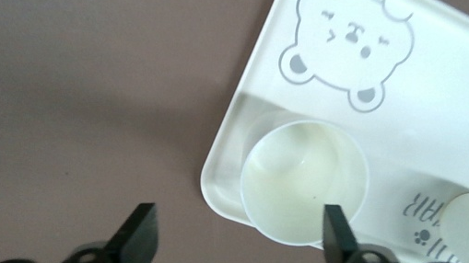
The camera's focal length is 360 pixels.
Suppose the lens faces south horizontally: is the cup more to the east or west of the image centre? West
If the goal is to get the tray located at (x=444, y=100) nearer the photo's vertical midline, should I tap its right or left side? Right
